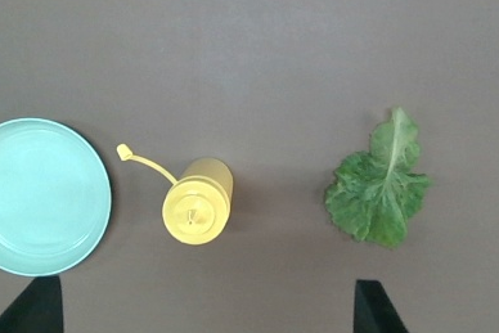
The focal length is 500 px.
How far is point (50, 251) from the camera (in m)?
0.630
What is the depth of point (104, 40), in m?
0.628
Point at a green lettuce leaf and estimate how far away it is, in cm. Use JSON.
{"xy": [376, 193], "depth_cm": 60.7}
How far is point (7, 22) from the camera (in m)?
0.631
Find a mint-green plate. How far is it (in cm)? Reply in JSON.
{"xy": [32, 193], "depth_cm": 63.1}
